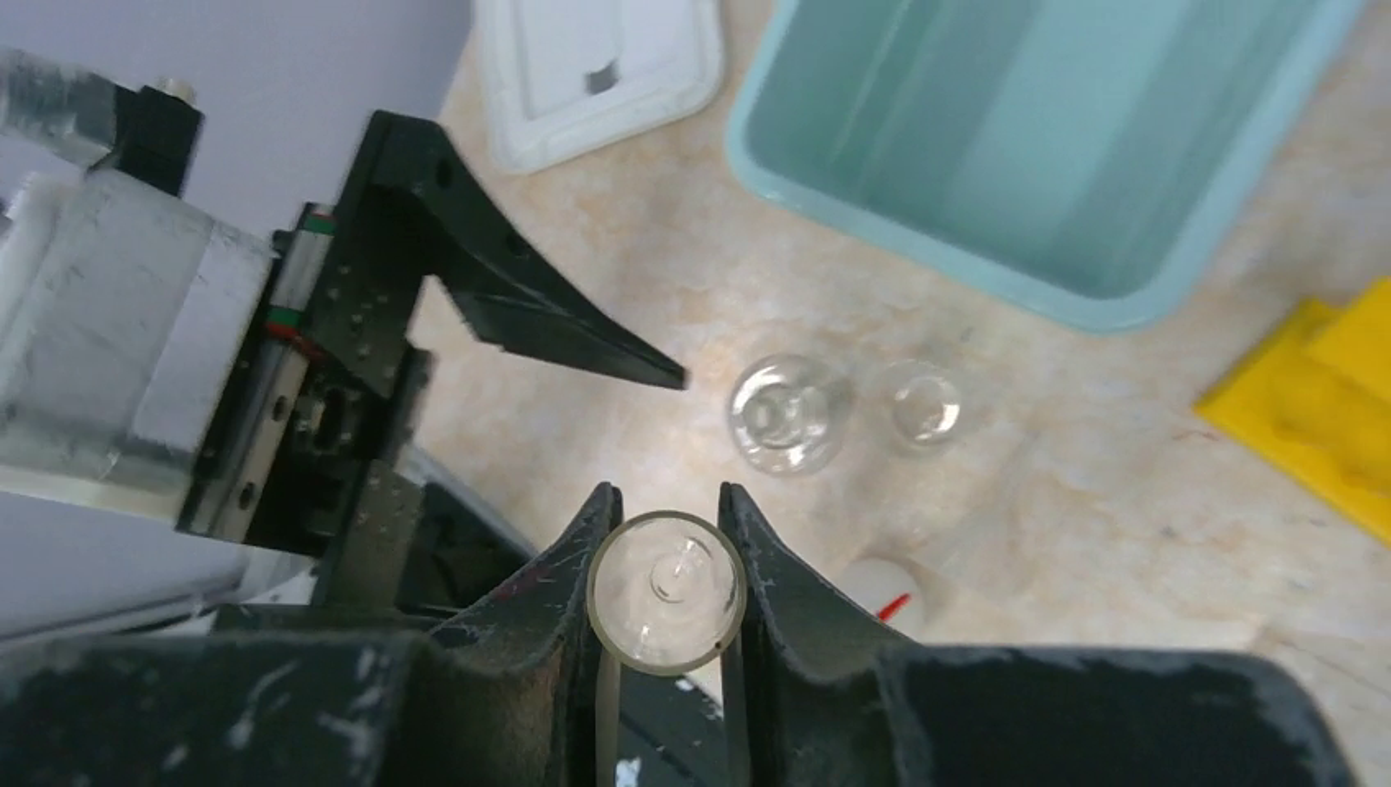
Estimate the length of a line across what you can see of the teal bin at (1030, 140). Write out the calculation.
Actual span ≈ 21.1 cm
Edges: (732, 166), (1263, 166)
Span in the image = 1263 - 732 = 531 px
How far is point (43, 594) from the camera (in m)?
0.628
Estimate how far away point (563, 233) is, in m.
0.577
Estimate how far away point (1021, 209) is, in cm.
41.7
